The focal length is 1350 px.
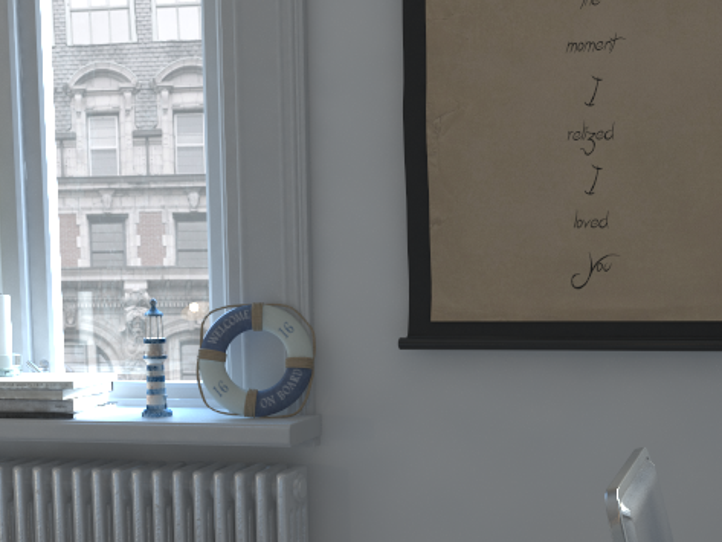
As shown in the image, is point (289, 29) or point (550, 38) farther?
point (289, 29)

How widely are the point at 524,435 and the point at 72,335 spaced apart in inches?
41.3

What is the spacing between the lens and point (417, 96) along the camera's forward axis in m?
2.62

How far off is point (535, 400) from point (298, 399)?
0.48 meters

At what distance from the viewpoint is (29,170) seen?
3019mm

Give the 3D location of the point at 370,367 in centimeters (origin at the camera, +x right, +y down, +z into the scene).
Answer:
(2, 19, 270)

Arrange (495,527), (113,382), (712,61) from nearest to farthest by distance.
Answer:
1. (712,61)
2. (495,527)
3. (113,382)

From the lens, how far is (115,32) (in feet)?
9.79

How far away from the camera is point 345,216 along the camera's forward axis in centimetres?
271

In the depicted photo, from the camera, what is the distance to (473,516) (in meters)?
2.64

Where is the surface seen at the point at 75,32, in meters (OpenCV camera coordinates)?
(-0.60, -0.50, 3.01)

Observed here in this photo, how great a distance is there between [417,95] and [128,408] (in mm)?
909

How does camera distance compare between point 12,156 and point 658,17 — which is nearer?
point 658,17

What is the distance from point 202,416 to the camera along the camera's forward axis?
2.73 meters

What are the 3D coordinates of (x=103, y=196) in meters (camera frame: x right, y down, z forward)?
(-0.55, -0.16, 3.00)

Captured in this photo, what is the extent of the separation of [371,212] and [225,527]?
68 centimetres

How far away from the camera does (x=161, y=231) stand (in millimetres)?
2959

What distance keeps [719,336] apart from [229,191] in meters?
1.01

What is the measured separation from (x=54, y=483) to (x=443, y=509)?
78cm

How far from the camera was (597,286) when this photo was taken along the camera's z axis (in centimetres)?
253

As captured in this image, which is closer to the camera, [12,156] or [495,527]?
[495,527]

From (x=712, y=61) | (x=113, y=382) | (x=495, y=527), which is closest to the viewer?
(x=712, y=61)

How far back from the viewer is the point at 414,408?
8.77ft
